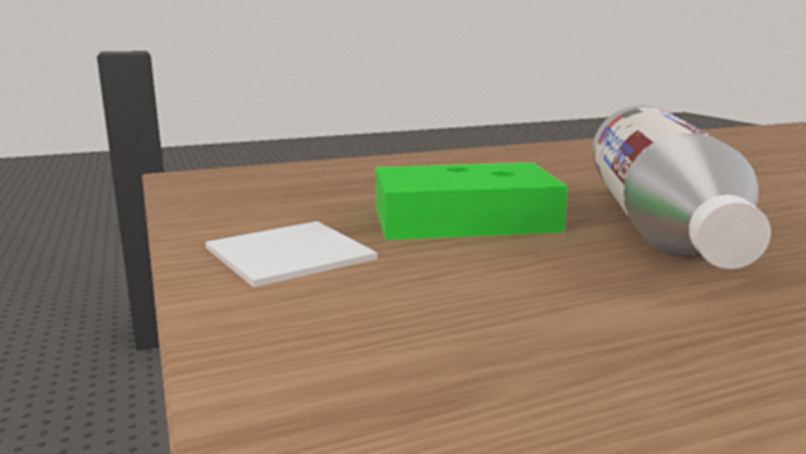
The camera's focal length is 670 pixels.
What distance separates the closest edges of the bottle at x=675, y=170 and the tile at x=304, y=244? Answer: 136 millimeters
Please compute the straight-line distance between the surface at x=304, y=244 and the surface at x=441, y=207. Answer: 81 millimeters
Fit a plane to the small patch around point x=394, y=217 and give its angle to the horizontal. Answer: 90°
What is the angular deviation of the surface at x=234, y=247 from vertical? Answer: 90°
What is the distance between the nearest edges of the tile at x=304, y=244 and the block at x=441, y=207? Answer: 21 millimeters
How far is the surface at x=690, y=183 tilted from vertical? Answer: 48°
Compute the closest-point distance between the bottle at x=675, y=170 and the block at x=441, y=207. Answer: 28 millimeters
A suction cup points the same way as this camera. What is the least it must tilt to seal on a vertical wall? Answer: 17°
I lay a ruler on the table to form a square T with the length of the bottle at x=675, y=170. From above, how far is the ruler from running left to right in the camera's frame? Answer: 7°
